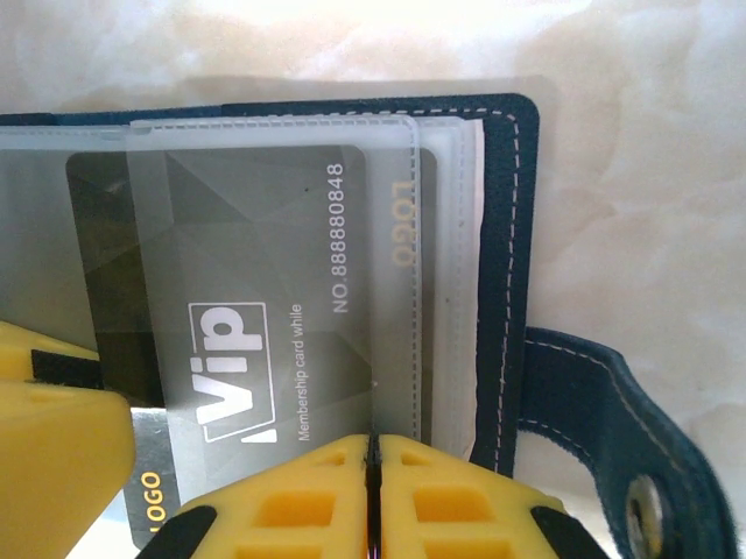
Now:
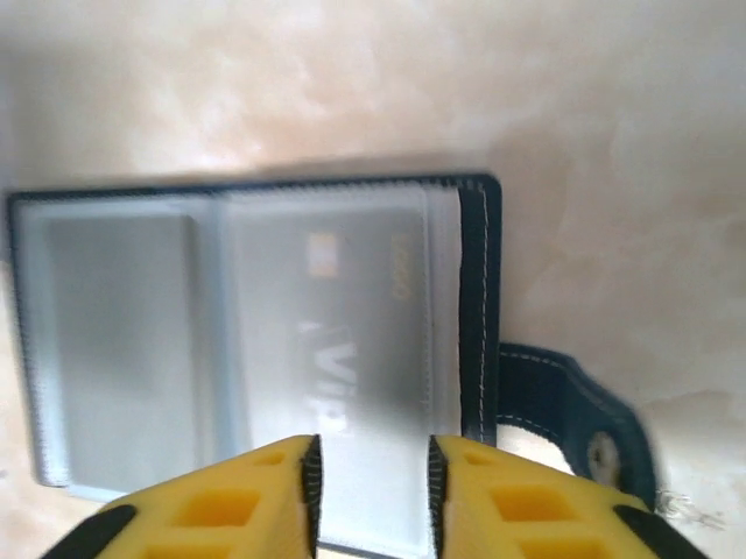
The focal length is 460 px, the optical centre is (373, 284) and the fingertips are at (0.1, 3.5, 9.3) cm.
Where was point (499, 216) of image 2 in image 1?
[534, 157]
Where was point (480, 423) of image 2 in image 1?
[498, 424]
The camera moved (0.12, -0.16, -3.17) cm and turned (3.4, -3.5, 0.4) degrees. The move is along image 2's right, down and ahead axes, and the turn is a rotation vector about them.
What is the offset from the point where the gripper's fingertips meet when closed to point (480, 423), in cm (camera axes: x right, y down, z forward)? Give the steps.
Same point in image 1: (498, 424)
Lens distortion: small
With the camera's turn undone = (498, 424) rotated by (-3.4, 3.5, -0.4) degrees = (533, 456)
Shift in x = 533 − 480 = 53 px
Pixels from centre = 533 − 373 = 160 px
Depth = (focal length × move right − pixels from centre × move ahead) / shift = (460 × 0.12 − 160 × (-3.17)) / 53 = (55.2 − (-507.2)) / 53 = 562.4 / 53 = 10.6 cm
Right of the camera = (x − centre x) × depth / focal length = (480 − 373) × 10.6 / 460 = 2.5 cm
Down from the camera = (y − centre y) × depth / focal length = (423 − 284) × 10.6 / 460 = 3.2 cm
From the fingertips = (right, down, depth) − fingertips = (2.5, 3.2, 10.6) − (0.1, 3.5, 9.3) = (2.4, -0.3, 1.3) cm
Is that point where the fingertips would close? maybe
